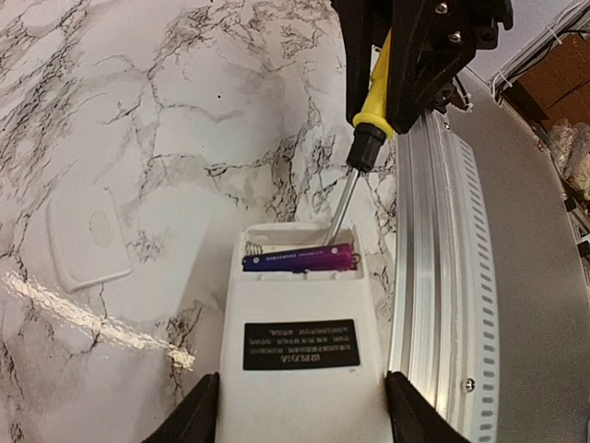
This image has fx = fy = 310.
By how much does the camera's distance to the metal table rail at <433, 277> exceed its distance to pixel <197, 237>? (in inches)
Answer:
Around 2.5 inches
Depth to the dark blue-purple battery at <300, 258>, please. (in inches)
Answer:
Around 4.7 inches
Would the white remote control at <300, 369> be more than 2 inches from the camera in this shot? Answer yes or no.
Answer:
Yes
Estimate how far from the lens pixel <111, 184> is. (in inches)
Answer:
Around 5.5 inches
How far is pixel <204, 338> from me, looking through this camera? (in inches)
Answer:
Around 5.2 inches
How far is the white remote control at <300, 369> away from pixel <197, 237>? (in inches)
Answer:
Around 3.5 inches
What is the depth value of pixel <463, 425>? (in inches)
Answer:
Around 6.6 inches
What distance separates pixel <177, 157> from the camera? (in inches)
Answer:
Around 6.5 inches
